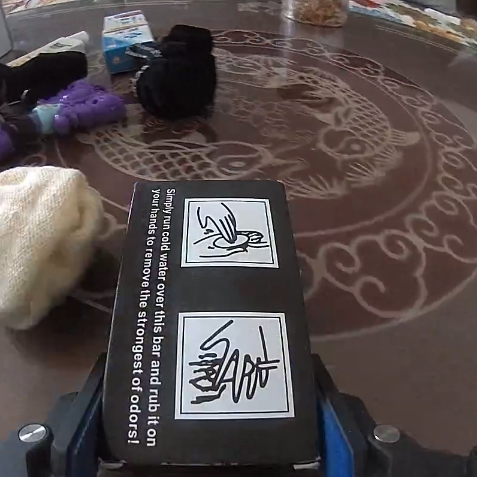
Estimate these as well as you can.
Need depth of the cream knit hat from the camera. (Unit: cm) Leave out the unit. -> 11.6
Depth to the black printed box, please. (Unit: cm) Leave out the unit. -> 10.2
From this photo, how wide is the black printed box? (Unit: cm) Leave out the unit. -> 5.5
